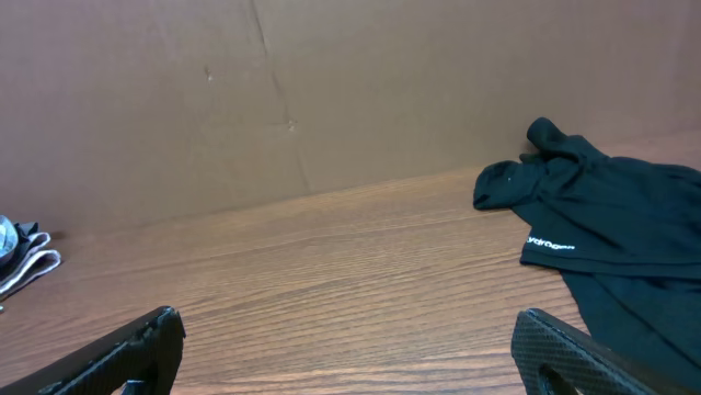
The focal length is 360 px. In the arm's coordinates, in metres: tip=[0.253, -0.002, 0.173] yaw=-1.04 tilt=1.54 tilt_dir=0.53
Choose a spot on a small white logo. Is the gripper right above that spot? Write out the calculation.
Small white logo: pixel (539, 241)
Going straight down, the gripper lands: below the picture
Offset right in the picture ≈ 0.173 m
Offset up in the picture ≈ 0.252 m
Picture right, in the arm's axes = (cos(yaw), sin(yaw)) = (cos(-1.04), sin(-1.04)) = (0.506, -0.862)
Picture up, in the arm's axes = (-sin(yaw), cos(yaw)) = (0.862, 0.506)
Move = offset right * picture right + offset up * picture up = 0.173 * (0.506, -0.862) + 0.252 * (0.862, 0.506) = (0.305, -0.022) m
Goal = tip + move = (0.253, -0.002) + (0.305, -0.022) = (0.558, -0.024) m
Distance to move = sqrt(0.305^2 + (-0.022)^2) = 0.306 m
Lined up (within 0.02 m)? 0.306 >= 0.02, so no
